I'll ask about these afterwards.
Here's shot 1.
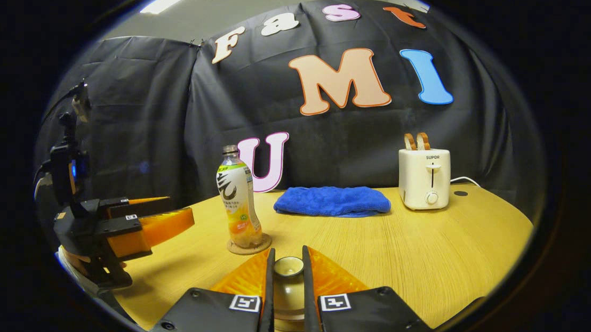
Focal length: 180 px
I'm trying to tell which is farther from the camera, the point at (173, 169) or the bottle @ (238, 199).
the point at (173, 169)
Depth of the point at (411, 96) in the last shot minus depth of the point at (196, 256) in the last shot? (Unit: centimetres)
24.5 cm
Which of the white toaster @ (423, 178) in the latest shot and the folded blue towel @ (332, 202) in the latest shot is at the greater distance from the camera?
the folded blue towel
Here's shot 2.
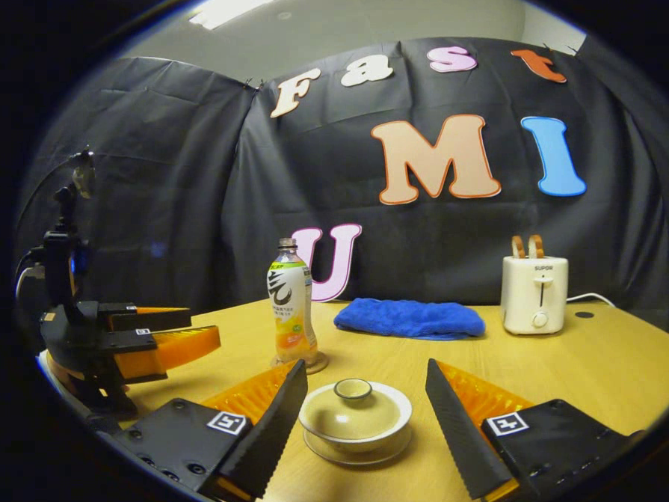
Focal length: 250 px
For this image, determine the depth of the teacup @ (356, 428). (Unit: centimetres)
11.7 cm
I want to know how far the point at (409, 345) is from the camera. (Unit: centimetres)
38.8 cm
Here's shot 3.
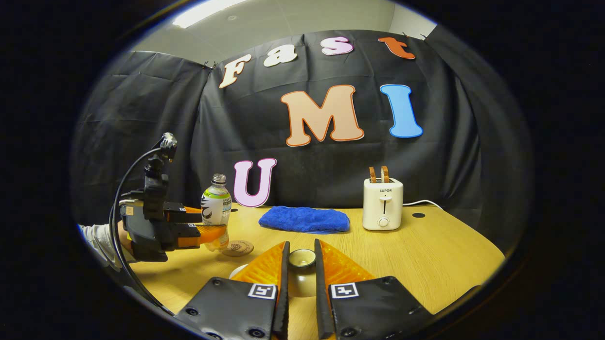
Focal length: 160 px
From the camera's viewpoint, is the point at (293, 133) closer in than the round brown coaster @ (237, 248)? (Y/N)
N
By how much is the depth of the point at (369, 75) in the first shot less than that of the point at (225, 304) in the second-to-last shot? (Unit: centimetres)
61.6 cm
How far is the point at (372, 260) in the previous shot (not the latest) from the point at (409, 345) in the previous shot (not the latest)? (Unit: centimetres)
40.7 cm
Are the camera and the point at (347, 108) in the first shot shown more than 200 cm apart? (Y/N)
N
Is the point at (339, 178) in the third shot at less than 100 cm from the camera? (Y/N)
Y
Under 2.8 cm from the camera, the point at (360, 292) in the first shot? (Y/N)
N
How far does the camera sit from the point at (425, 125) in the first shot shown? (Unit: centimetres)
48.3 cm
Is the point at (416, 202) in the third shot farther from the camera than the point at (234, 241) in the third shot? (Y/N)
Y
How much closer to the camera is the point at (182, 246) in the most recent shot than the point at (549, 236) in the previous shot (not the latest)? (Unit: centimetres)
28.9 cm
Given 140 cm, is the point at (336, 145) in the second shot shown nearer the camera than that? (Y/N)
Y
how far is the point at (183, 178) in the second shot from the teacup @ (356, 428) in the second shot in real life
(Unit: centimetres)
119.3 cm
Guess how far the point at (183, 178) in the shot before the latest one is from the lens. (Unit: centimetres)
90.8 cm
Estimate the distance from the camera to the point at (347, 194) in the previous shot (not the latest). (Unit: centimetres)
79.9 cm
